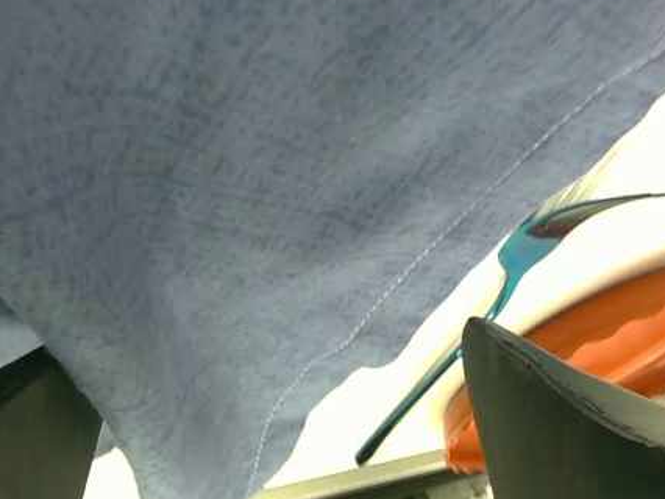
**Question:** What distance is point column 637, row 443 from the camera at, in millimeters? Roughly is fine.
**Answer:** 77 millimeters

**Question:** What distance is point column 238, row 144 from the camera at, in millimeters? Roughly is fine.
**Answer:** 112 millimeters

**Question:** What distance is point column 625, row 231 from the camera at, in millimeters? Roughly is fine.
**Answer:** 216 millimeters

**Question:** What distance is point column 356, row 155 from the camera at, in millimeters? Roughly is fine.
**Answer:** 125 millimeters

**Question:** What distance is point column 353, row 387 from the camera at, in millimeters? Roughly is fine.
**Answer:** 235 millimeters

